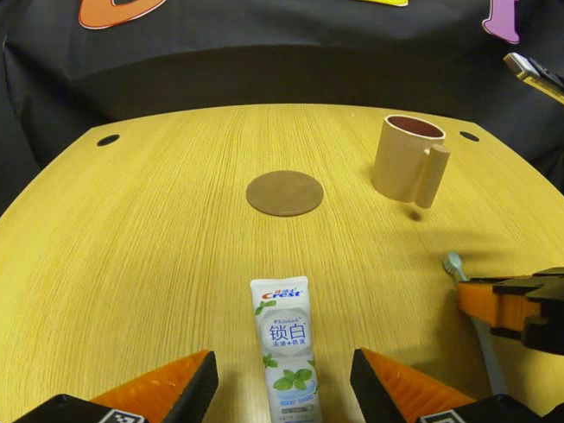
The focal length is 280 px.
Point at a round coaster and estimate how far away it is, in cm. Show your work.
Pixel: (284, 192)
Opposite edges: (245, 193), (324, 193)
Span in the image = 324 − 245 = 79 px
Physical span ≈ 8.8 cm
Distance from the camera = focal length × physical span ÷ span in the image = 280 × 8.8 ÷ 79 = 31.2 cm
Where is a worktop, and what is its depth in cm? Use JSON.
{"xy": [103, 275], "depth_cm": 21.8}
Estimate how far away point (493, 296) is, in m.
0.14
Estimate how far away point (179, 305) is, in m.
0.20
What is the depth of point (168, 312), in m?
0.20
